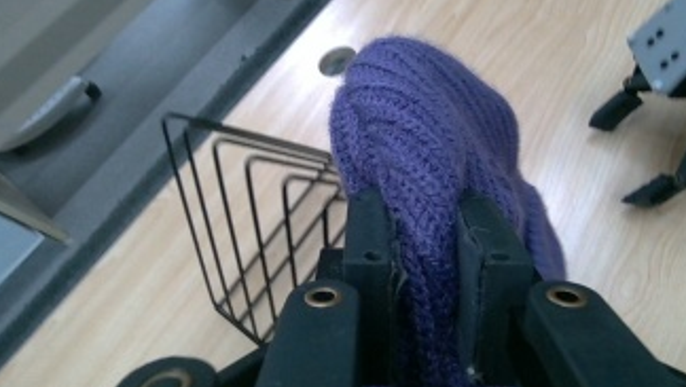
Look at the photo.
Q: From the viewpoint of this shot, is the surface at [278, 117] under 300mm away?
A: No
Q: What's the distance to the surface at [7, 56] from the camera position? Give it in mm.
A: 1189mm
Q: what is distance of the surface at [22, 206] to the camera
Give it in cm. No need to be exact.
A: 140cm
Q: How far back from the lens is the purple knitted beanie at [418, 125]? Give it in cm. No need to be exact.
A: 11cm
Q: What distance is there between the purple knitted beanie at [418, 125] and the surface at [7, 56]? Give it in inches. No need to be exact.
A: 56in
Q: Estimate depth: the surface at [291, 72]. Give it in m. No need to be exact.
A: 0.58m
